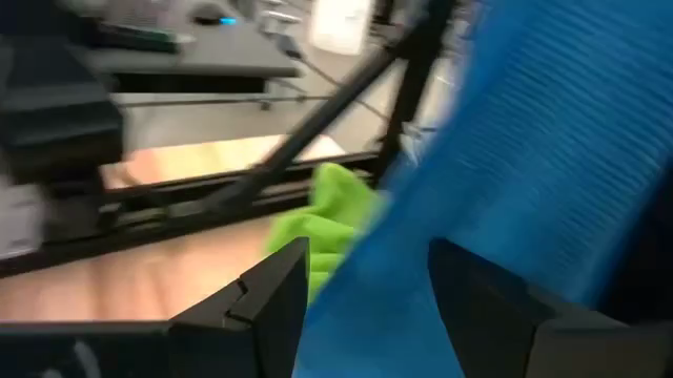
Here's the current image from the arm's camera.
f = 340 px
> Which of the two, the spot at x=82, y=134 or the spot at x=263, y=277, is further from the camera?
spot at x=82, y=134
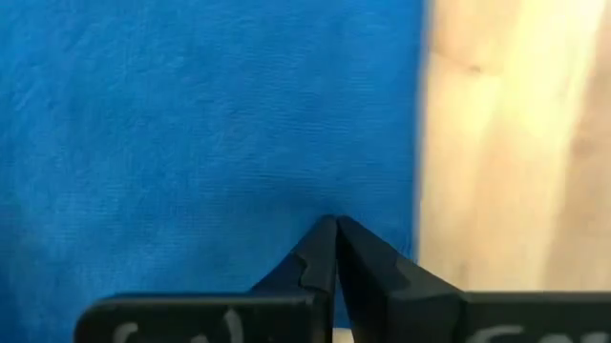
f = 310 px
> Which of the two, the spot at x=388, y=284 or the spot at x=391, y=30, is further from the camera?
spot at x=391, y=30
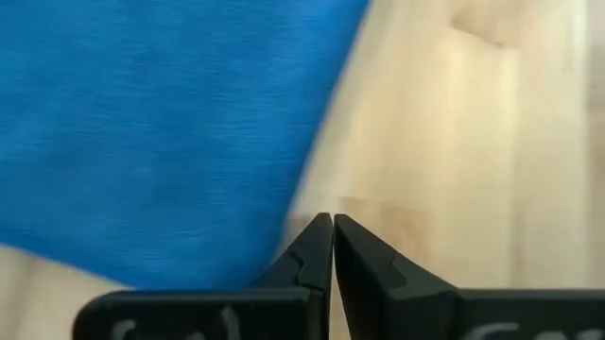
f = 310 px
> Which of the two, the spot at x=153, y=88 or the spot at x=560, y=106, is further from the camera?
spot at x=560, y=106
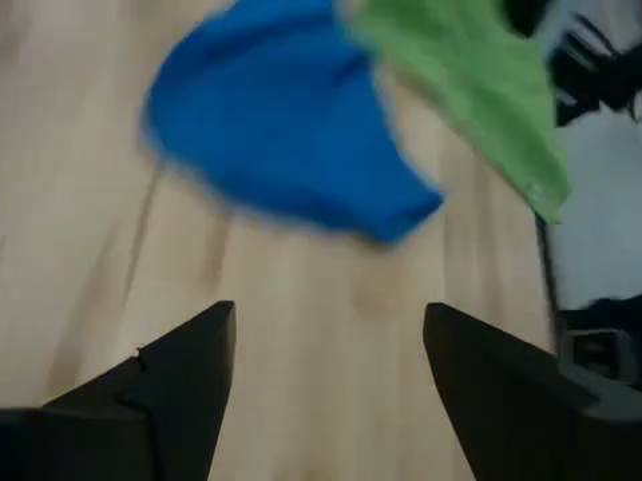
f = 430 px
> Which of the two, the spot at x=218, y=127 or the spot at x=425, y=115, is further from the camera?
spot at x=425, y=115
